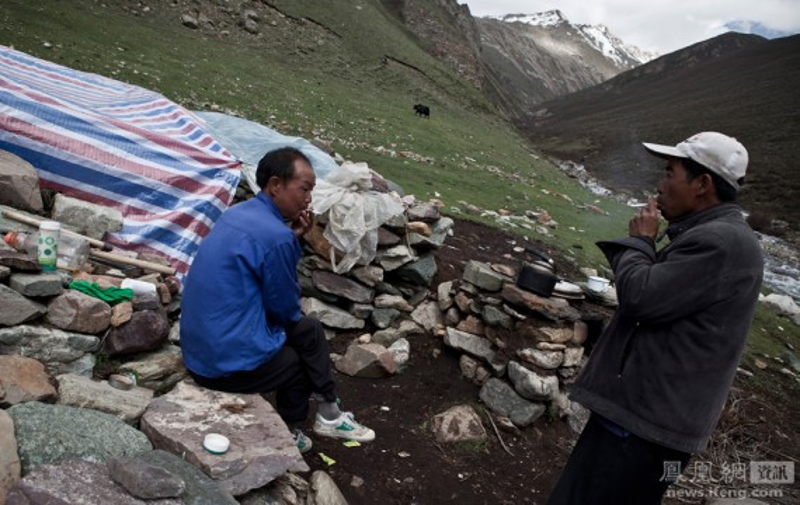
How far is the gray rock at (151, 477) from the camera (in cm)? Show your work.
Opposite edges: (108, 464), (183, 493)
Real span ≈ 34.0 cm
Span in the image = √((183 − 108)² + (493 − 464)²) = 80 px
Focal length ≈ 530 px
Distance from the camera = focal length × real span ÷ span in the image = 530 × 34.0 ÷ 80 = 225.2 cm
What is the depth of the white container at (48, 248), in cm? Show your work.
Opposite edges: (50, 220), (45, 271)
Real span ≈ 36.2 cm
Span in the image = √((50 − 45)² + (271 − 220)²) = 51 px
Distance from the camera = focal length × real span ÷ span in the image = 530 × 36.2 ÷ 51 = 376.2 cm
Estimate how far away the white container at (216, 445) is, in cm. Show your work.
Opposite edges: (202, 443), (230, 443)
Real span ≈ 14.9 cm
Span in the image = 230 − 202 = 28 px
Distance from the camera = focal length × real span ÷ span in the image = 530 × 14.9 ÷ 28 = 282.0 cm
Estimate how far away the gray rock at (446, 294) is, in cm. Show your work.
Opposite edges: (444, 281), (445, 310)
Real span ≈ 33.8 cm
Span in the image = √((445 − 444)² + (310 − 281)²) = 29 px
Distance from the camera = focal length × real span ÷ span in the image = 530 × 33.8 ÷ 29 = 617.7 cm
